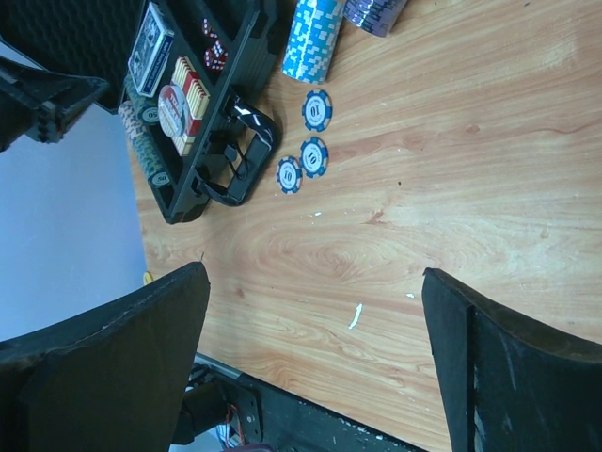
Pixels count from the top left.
Guess how far the spot at <451, 239> is from the lens. Measure in millimetres.
294 millimetres
depth of the spot at <534, 353>
Measure in millimetres.
65 millimetres
Who's farther from the camera here, the spot at <488, 418> or the spot at <425, 360>?
the spot at <425, 360>
The spot at <159, 171> or the spot at <477, 314>, farther from camera?
the spot at <159, 171>
